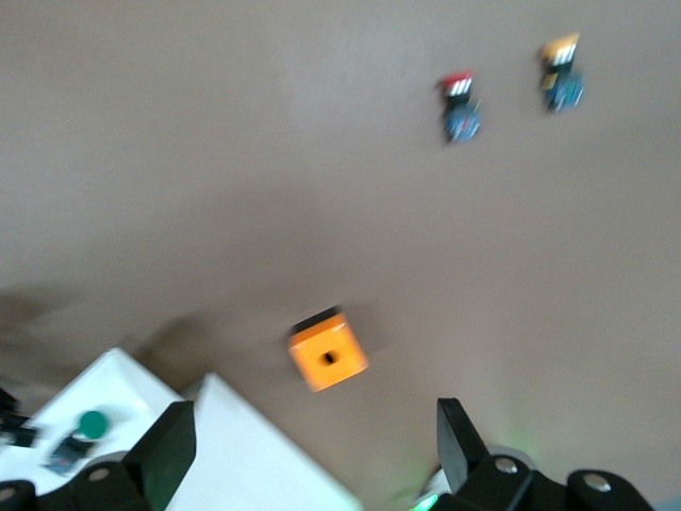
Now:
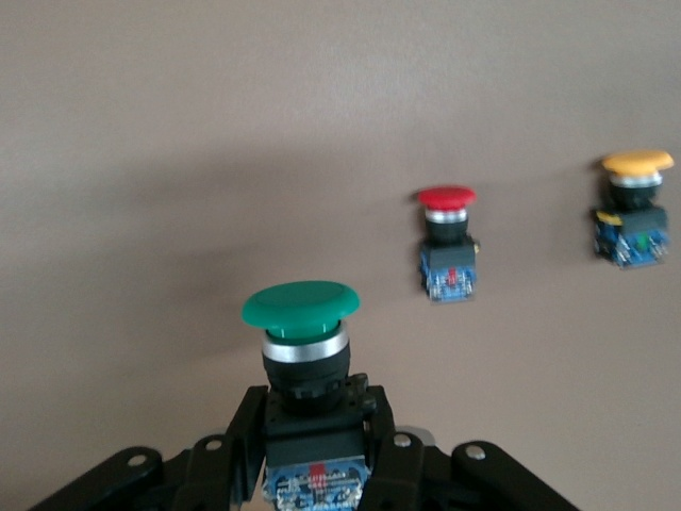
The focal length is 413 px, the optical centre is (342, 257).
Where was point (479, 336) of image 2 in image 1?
[487, 167]
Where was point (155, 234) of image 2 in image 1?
[299, 124]
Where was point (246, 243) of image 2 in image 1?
[349, 123]
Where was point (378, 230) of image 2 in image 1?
[421, 106]
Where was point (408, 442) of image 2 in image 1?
on the gripper
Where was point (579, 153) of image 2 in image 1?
[528, 46]
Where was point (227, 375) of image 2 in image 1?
[343, 208]
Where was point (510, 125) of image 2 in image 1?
[486, 35]
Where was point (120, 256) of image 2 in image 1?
[280, 139]
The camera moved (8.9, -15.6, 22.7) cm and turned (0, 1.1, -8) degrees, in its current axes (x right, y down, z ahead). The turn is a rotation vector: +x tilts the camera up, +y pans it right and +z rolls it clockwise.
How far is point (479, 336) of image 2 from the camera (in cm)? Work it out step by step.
Match in image 1: (487, 167)
Lens distortion: small
Without the rotation = (487, 167) rotated by (0, -1.1, 8) degrees = (489, 188)
Parallax in y = 188 − 336 = -148 px
Pixels from centre = 188 − 257 = -69 px
Depth = (focal length × move down − pixels from centre × move ahead) / parallax = (413 × (-15.6) − (-69) × 22.7) / (-148) = (-6442.8 − (-1566.3)) / (-148) = -4876.5 / (-148) = 32.9 cm
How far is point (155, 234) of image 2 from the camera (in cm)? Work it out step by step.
Match in image 1: (299, 124)
Lens distortion: small
Without the rotation = (299, 124) rotated by (0, -1.1, 8) degrees = (310, 119)
Parallax in x = 310 − 155 = 155 px
Pixels from centre = 310 − 342 = -32 px
Depth = (focal length × move right − pixels from centre × move ahead) / parallax = (413 × 8.9 − (-32) × 22.7) / 155 = (3675.7 − (-726.4)) / 155 = 4402.1 / 155 = 28.4 cm
